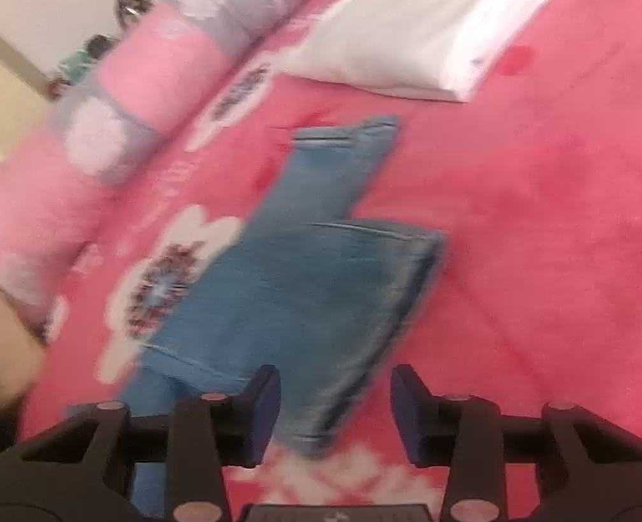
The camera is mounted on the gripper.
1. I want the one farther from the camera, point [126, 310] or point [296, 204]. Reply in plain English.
Point [126, 310].
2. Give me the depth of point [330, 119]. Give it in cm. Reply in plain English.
46.5 cm, roughly.
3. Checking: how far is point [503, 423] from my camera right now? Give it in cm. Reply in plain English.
Point [503, 423] sits about 8.8 cm away.
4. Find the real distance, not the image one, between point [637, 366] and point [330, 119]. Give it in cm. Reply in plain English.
38.6 cm
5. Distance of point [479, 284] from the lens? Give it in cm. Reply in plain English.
It's 21.8 cm away.
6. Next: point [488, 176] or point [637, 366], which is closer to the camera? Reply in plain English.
Going with point [637, 366].
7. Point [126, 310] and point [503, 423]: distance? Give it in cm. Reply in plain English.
54.8 cm or so.
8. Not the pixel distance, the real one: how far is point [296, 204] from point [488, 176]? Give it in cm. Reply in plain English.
Around 18.2 cm.
